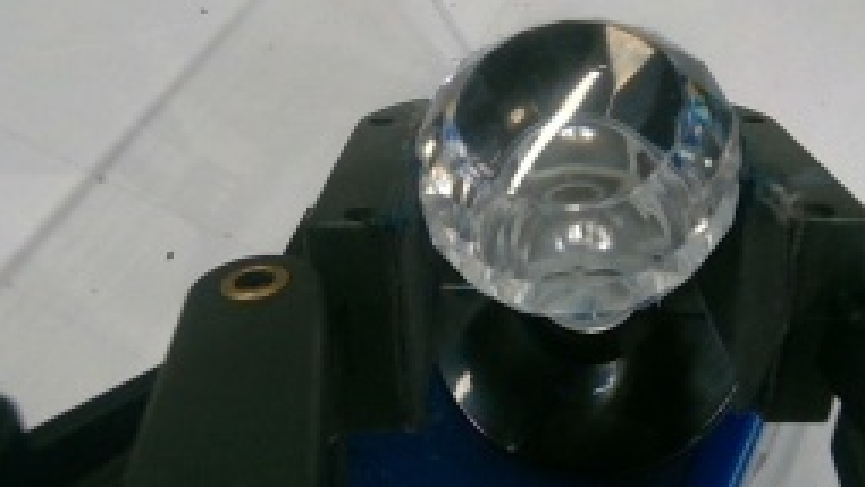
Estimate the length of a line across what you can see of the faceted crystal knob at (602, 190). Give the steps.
Physical size: about 3.7 cm
Edges: (472, 60), (686, 274)
Size in pixels = sqrt((686 - 472)^2 + (274 - 60)^2) = 303 px
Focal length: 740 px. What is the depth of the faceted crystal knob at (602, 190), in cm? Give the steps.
Distance from the camera = focal length * physical size / size in pixels = 740 * 3.7 / 303 = 9.0 cm
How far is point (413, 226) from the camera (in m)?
0.086
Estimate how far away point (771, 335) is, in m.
0.086
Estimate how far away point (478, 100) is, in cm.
9.1
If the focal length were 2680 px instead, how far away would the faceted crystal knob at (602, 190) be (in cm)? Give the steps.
Distance from the camera = focal length * physical size / size in pixels = 2680 * 3.7 / 303 = 32.7 cm
